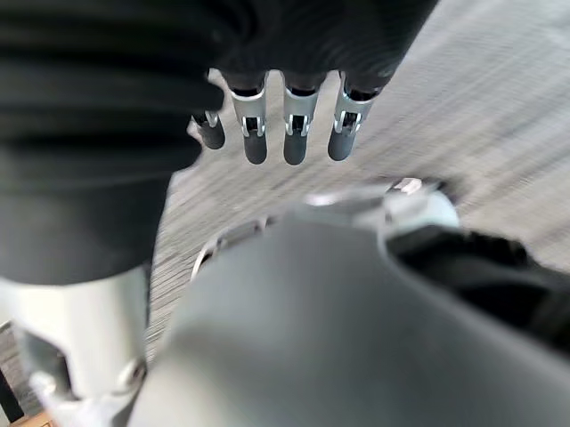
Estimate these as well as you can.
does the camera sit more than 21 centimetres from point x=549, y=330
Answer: No
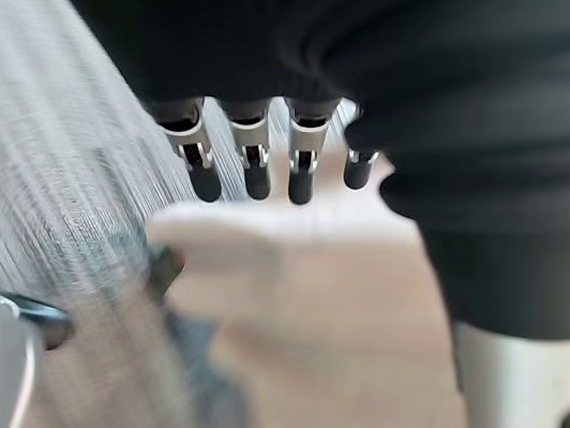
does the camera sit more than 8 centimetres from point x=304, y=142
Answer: Yes
